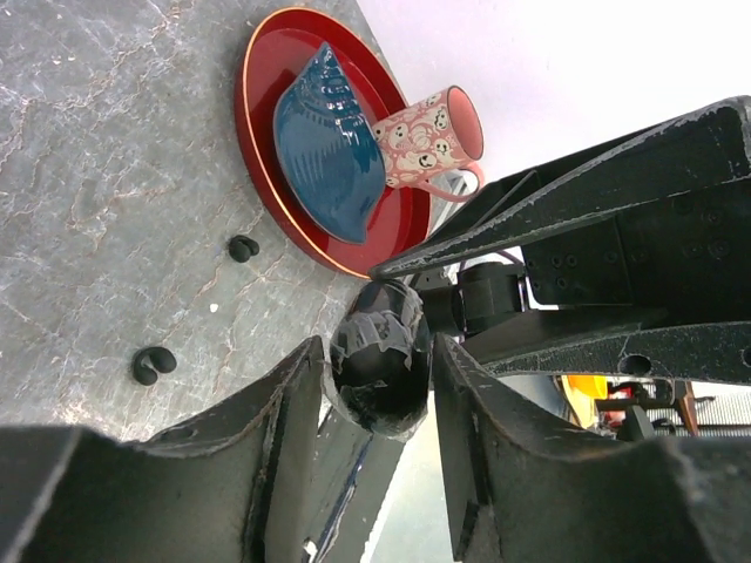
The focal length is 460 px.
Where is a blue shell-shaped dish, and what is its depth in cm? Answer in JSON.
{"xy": [330, 157], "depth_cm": 45.8}
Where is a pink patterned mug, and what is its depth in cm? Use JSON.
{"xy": [428, 140], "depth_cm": 50.6}
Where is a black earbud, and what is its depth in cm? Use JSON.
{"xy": [160, 357], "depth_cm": 30.7}
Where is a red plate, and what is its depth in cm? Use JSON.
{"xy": [283, 43], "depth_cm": 47.4}
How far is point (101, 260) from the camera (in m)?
0.298
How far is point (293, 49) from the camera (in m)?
0.488
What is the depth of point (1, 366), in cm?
24.7
